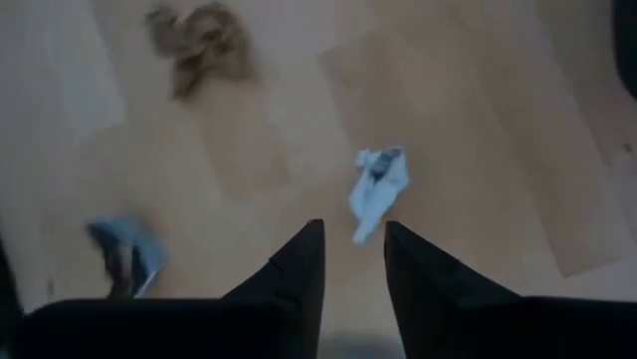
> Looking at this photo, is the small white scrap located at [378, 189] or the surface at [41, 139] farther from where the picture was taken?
the surface at [41, 139]
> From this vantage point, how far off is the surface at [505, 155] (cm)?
18.5 cm
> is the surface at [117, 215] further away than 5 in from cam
yes
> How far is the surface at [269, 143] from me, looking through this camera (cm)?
20.2 cm
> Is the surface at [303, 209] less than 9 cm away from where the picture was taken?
no
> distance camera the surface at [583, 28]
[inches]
7.0 in
